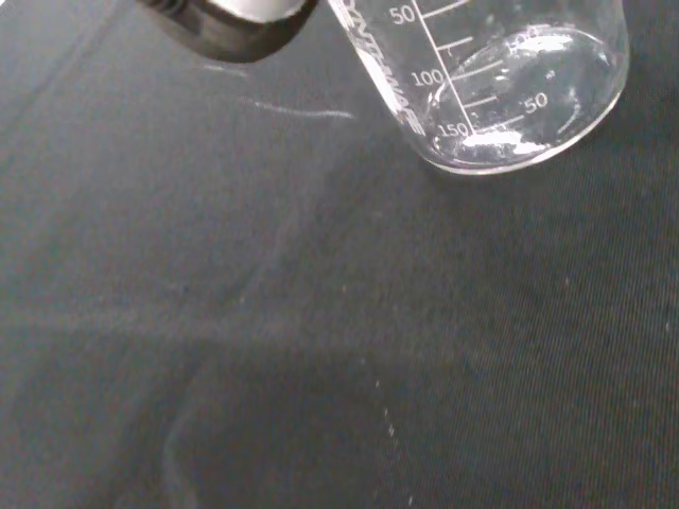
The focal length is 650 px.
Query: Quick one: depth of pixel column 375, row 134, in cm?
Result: 21.7 centimeters.
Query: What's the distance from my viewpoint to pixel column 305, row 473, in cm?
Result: 15.6 centimeters.
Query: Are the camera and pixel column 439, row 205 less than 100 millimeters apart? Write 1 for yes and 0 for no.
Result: 0
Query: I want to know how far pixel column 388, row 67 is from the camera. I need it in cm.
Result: 15.8 centimeters.
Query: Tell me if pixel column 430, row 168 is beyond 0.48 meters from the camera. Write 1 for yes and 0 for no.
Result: 0
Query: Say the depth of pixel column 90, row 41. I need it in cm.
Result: 42.1 centimeters.
